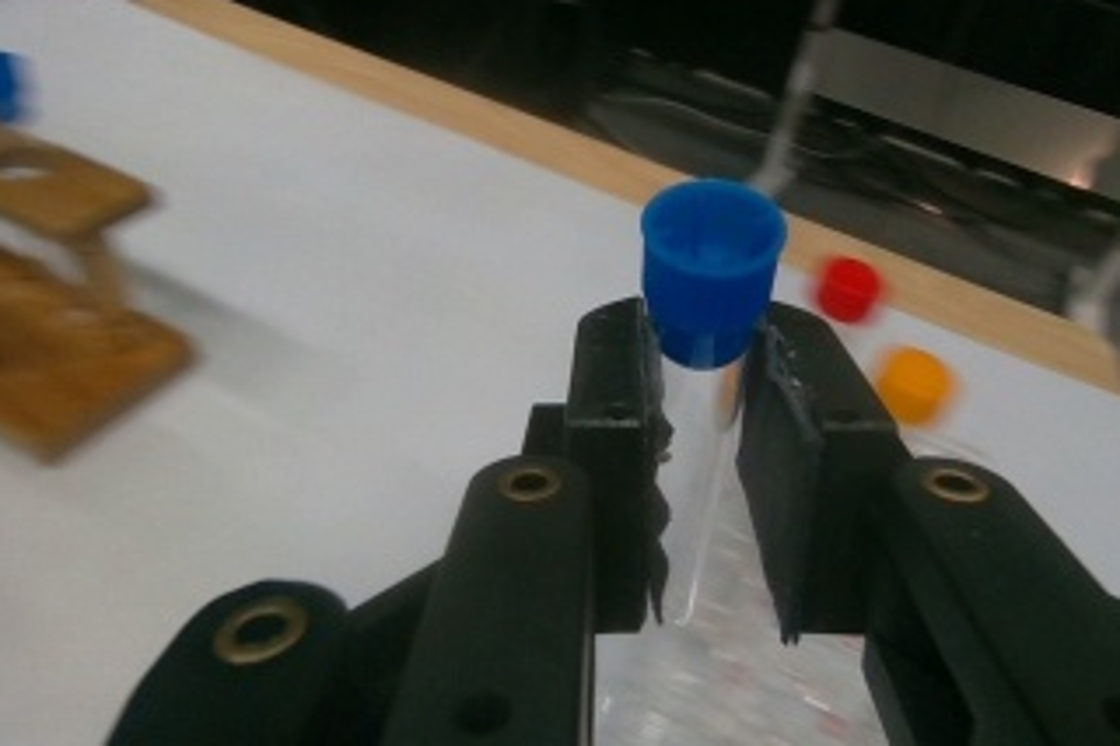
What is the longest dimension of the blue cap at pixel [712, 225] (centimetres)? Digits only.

2

